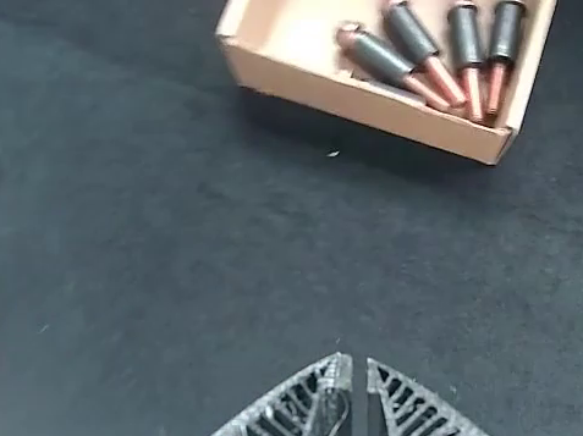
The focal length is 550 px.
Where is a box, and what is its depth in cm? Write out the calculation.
Position in the image: (344, 98)
Edges: (238, 83), (533, 83)
Apparent size = 533 - 238 = 295 px
True size ≈ 16.0 cm
Depth = focal length × true size / apparent size = 550 × 16.0 / 295 = 29.8 cm
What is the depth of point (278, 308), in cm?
30.5
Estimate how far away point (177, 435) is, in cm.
28.6
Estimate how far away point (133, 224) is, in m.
0.313
